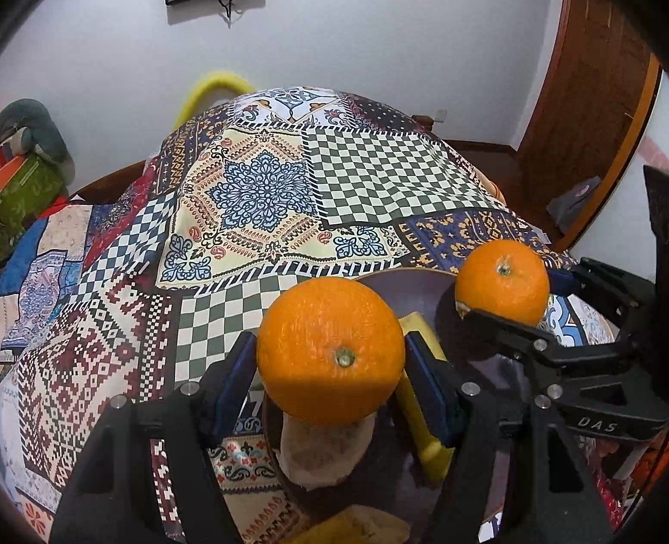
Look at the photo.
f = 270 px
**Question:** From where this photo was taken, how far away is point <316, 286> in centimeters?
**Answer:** 10.8 cm or so.

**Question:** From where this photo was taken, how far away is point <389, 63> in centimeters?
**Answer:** 100.4 cm or so.

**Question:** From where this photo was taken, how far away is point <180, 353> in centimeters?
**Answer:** 16.2 cm or so.

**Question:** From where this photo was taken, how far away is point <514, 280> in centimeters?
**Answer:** 12.0 cm or so.

